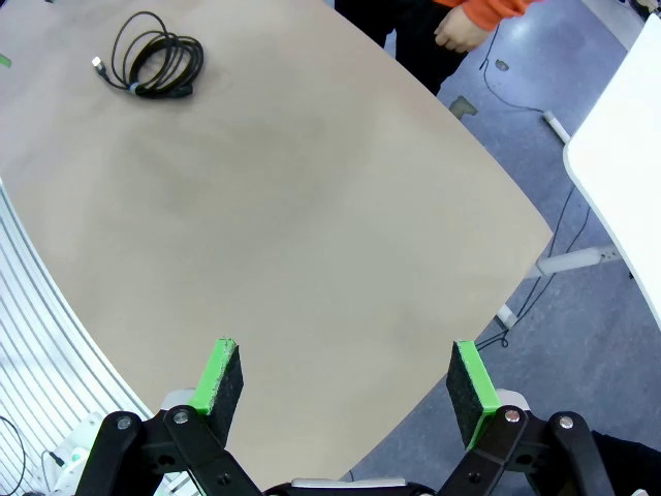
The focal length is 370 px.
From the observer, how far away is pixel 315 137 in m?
0.494

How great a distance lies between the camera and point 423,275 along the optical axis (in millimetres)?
486

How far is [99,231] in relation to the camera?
0.435m

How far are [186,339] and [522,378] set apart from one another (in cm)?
146.3

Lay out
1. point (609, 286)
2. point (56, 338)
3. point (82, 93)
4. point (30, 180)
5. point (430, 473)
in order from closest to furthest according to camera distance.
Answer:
1. point (30, 180)
2. point (82, 93)
3. point (56, 338)
4. point (430, 473)
5. point (609, 286)

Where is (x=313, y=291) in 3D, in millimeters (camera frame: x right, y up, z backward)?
(-22, -44, -463)

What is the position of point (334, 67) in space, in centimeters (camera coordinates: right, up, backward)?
(0.4, 28.4, -51.7)

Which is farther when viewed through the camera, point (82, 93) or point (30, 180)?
point (82, 93)

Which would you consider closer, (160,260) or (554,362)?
(160,260)

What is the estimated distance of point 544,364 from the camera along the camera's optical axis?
1.435 meters

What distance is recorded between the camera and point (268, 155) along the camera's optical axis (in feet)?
1.580

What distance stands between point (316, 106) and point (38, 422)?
742 millimetres

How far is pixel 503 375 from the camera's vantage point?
1403mm

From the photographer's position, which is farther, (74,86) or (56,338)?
(56,338)

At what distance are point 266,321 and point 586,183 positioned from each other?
2.004 feet

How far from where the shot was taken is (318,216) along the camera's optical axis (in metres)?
0.478

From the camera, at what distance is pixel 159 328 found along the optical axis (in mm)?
429

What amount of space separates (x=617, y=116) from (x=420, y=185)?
0.581 m

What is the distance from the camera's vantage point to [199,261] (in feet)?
1.474

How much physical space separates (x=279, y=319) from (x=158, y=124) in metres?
0.320

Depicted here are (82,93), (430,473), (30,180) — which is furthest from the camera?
(430,473)

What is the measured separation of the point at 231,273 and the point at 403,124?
12.53 inches

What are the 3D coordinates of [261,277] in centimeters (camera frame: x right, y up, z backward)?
(-8.6, -2.6, -45.7)
